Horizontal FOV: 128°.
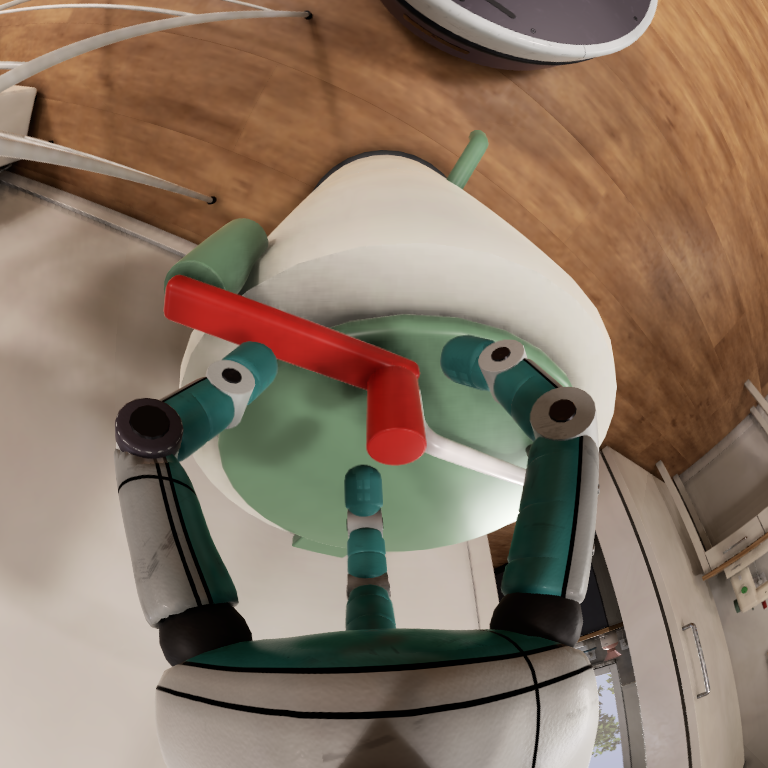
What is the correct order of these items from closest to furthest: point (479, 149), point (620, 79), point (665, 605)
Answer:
point (479, 149) → point (620, 79) → point (665, 605)

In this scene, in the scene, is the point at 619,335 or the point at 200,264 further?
the point at 619,335

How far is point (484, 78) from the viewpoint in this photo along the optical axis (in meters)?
0.495

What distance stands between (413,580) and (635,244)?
0.996 metres

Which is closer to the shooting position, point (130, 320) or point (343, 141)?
point (130, 320)

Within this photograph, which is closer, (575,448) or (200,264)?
(575,448)

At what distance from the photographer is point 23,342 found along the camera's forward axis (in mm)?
323

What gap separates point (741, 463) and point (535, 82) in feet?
7.698

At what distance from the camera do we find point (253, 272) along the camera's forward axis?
0.157 meters

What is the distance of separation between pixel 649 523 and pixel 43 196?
93.29 inches

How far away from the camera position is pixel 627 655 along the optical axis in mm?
1335

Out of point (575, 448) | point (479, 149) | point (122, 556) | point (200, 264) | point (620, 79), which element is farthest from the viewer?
point (620, 79)

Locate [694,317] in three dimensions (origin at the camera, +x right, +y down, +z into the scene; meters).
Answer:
(1.134, -0.243, 0.872)

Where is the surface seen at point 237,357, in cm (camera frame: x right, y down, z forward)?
(-4.1, -0.7, 9.0)

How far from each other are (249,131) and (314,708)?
84.3cm

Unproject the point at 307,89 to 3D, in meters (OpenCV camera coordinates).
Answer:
(-0.158, -0.610, 0.513)

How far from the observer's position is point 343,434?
19.7cm

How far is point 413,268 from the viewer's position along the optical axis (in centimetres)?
14.9

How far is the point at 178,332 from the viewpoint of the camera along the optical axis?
540 millimetres

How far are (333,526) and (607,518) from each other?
1.401 metres

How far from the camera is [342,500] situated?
249mm

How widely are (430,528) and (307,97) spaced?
789 millimetres

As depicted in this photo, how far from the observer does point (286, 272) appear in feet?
0.486
